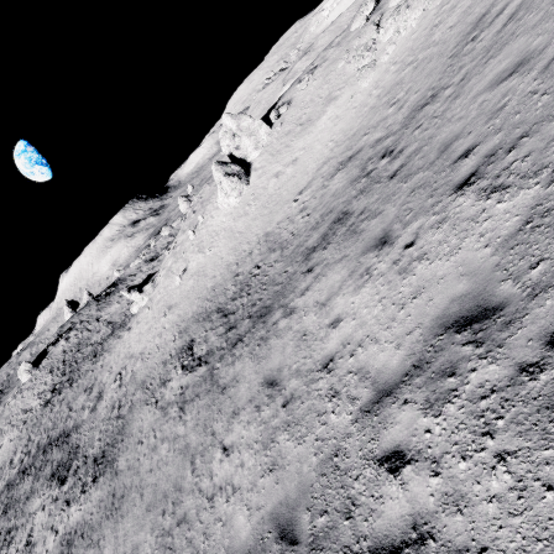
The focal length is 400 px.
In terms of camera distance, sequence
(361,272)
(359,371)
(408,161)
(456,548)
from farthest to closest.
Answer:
1. (408,161)
2. (361,272)
3. (359,371)
4. (456,548)

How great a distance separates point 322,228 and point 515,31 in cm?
736

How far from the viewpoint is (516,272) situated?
4.47 metres

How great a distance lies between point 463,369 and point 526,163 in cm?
325

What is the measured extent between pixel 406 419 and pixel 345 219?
8285 mm

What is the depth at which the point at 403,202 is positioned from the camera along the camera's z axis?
29.2 feet

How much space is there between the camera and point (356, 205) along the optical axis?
12.1m

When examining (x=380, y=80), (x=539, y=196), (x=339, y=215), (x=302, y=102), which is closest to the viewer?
(x=539, y=196)

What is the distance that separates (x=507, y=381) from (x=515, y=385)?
104 mm

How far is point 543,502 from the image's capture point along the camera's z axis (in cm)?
275

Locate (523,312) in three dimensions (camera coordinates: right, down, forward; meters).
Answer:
(2.59, 0.37, 3.98)

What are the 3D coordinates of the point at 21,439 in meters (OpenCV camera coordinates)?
(-26.60, 17.14, 42.29)

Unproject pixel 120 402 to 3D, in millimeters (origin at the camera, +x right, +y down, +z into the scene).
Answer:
(-9018, 7344, 23214)

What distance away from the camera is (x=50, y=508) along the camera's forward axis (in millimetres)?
20777

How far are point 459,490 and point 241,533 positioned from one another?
4913mm

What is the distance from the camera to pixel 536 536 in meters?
2.67

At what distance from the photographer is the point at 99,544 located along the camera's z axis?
13035 mm

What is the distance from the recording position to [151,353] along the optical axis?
80.8ft

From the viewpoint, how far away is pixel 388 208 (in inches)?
376

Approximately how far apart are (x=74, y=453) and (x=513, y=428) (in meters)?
27.2

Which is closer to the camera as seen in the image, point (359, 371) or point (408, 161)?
point (359, 371)

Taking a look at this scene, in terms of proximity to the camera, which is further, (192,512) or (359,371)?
(192,512)

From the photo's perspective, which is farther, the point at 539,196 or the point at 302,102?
the point at 302,102
